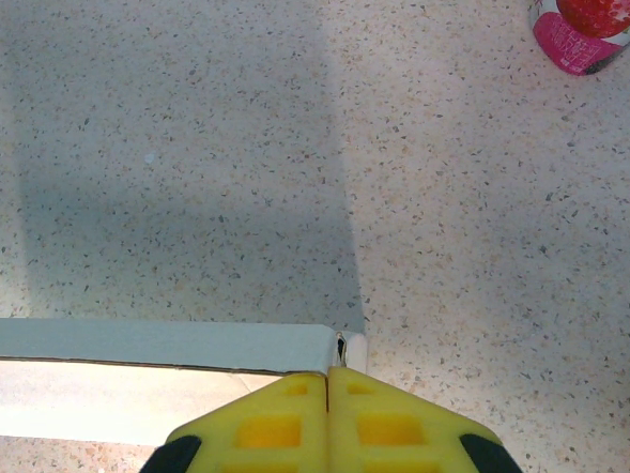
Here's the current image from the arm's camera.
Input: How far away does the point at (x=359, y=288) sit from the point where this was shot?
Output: Its depth is about 23.9 cm.
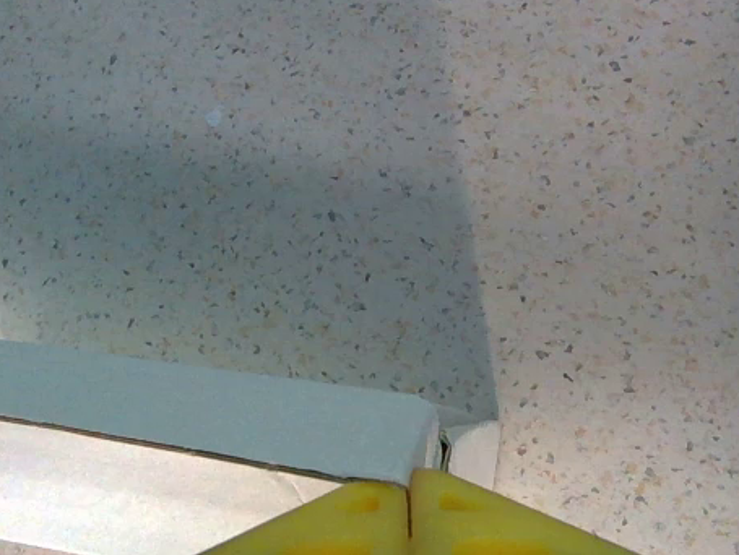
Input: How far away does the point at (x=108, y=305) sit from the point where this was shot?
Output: Its depth is about 27.7 cm.
